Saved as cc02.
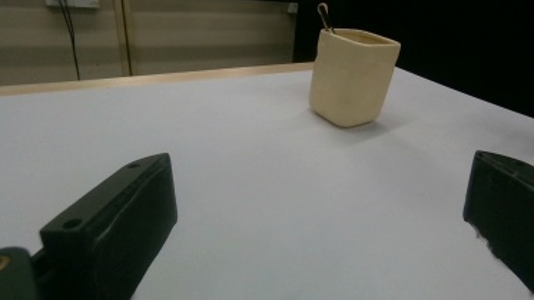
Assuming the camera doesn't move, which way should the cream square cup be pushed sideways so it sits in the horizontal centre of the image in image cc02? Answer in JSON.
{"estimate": "left"}
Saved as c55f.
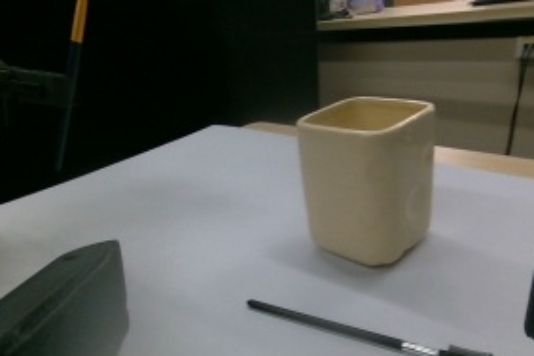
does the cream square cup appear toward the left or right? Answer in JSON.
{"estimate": "right"}
